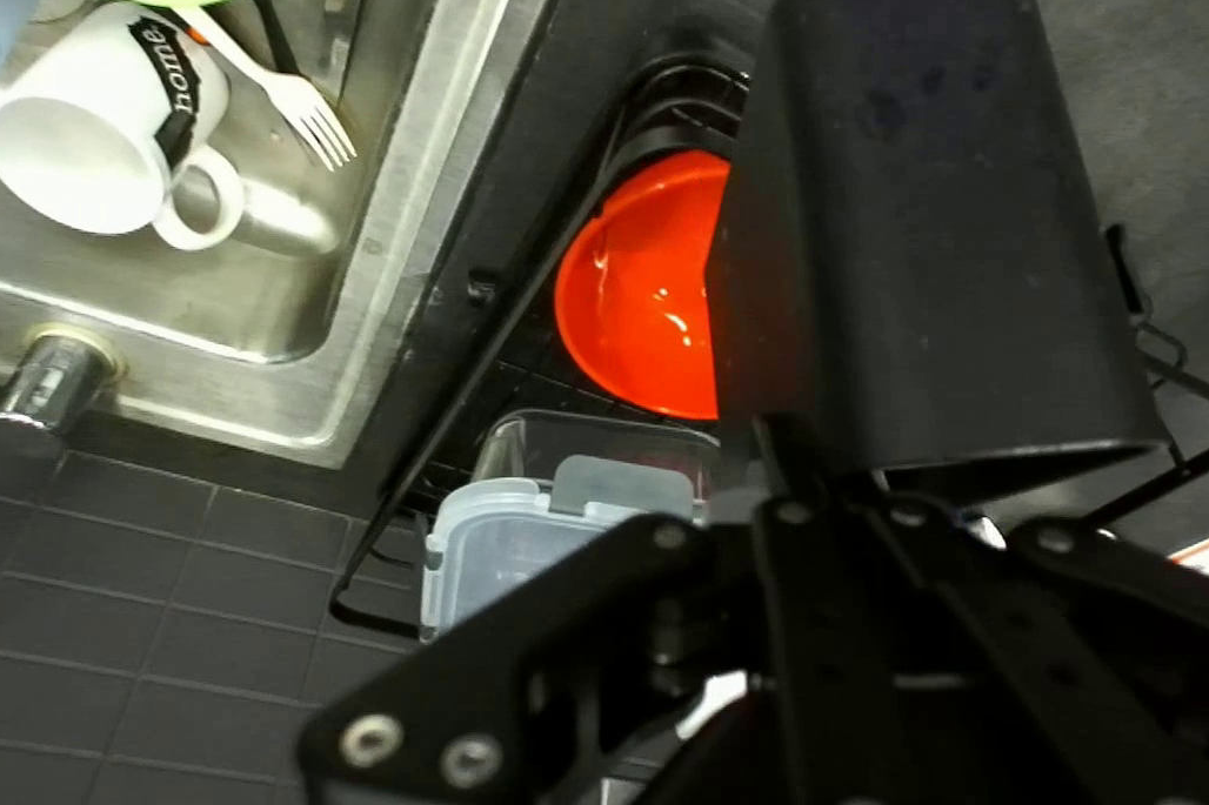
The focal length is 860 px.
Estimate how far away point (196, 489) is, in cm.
62.1
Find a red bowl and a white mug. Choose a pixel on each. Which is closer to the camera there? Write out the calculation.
Red bowl: at (632, 301), depth: about 38.5 cm
White mug: at (105, 119), depth: about 43.0 cm
Comparison: 38.5 < 43.0
Answer: red bowl
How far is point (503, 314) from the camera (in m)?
0.397
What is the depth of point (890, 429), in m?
0.122
